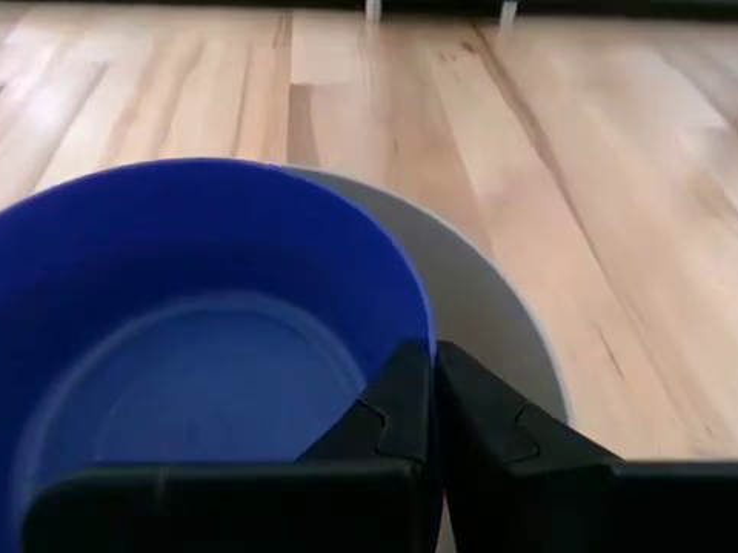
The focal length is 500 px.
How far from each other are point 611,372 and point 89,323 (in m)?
0.194

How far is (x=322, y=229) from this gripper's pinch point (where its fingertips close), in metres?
0.053

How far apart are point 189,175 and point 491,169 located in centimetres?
19.7

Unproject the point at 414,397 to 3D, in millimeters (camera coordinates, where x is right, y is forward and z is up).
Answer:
(7, 77, -19)

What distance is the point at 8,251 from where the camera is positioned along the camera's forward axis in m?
0.132

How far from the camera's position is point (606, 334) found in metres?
0.216

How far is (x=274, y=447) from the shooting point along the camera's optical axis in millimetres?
144

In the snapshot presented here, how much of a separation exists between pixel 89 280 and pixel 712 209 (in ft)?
0.997

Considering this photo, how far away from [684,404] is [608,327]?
4.2cm

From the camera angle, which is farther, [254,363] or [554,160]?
[554,160]

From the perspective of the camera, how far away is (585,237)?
25.6cm

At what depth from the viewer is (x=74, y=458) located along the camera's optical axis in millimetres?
141

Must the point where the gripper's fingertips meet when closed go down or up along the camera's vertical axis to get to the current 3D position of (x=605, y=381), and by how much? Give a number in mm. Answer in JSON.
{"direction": "down", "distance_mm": 23}

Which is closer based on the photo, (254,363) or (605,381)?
(254,363)

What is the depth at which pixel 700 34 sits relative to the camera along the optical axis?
1.372 ft

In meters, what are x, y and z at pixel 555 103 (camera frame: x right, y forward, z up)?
(0.129, 0.338, 0.119)

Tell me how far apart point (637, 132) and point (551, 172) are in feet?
0.262

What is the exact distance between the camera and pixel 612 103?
0.339 meters

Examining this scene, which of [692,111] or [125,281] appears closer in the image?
[125,281]

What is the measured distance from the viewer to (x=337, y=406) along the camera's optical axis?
14.9cm

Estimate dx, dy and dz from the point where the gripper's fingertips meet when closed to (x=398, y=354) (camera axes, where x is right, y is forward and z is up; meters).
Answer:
(-0.008, -0.012, 0.005)

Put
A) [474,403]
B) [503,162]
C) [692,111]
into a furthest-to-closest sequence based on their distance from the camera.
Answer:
1. [692,111]
2. [503,162]
3. [474,403]

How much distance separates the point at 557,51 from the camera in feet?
1.272

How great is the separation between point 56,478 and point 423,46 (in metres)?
0.368

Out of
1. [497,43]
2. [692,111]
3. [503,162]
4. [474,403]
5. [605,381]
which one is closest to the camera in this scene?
[474,403]

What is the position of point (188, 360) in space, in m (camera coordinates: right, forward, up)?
(-0.056, 0.156, -0.026)

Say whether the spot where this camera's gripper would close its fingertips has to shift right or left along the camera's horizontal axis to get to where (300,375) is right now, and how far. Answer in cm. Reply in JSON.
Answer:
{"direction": "left", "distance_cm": 3.4}
